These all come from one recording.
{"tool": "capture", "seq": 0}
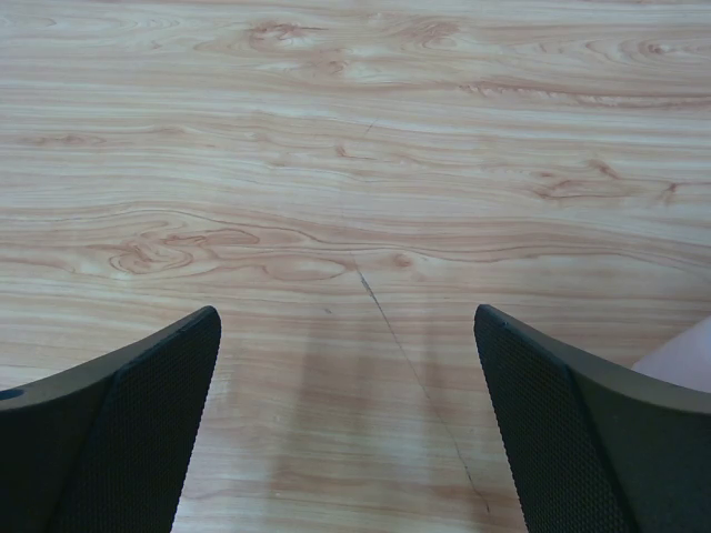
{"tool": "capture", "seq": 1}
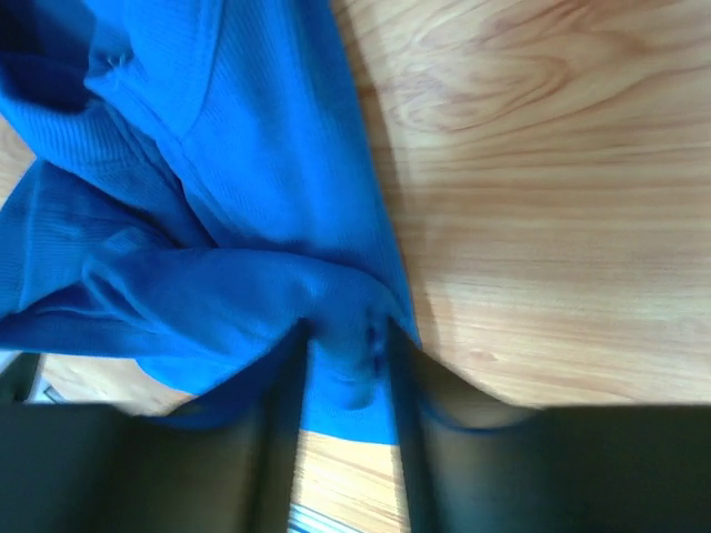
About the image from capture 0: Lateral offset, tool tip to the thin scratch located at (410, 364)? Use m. right by 0.030 m
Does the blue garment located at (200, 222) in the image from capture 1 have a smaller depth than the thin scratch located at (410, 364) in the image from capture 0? yes
